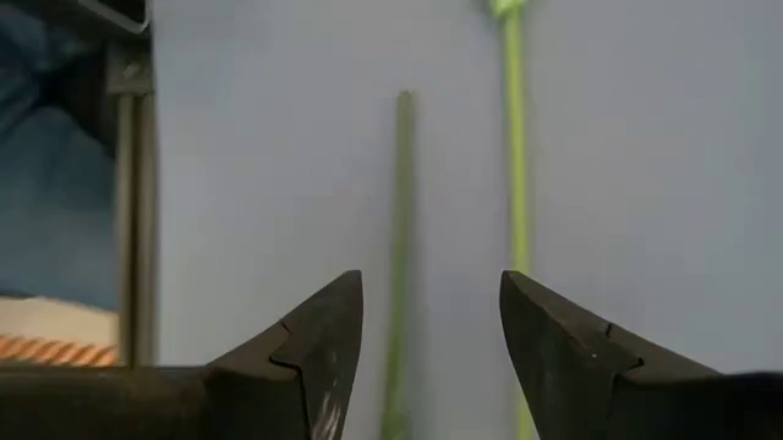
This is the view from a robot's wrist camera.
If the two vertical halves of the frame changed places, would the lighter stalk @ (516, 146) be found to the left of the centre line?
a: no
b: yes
b
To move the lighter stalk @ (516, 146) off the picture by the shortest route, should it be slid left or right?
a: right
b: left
a
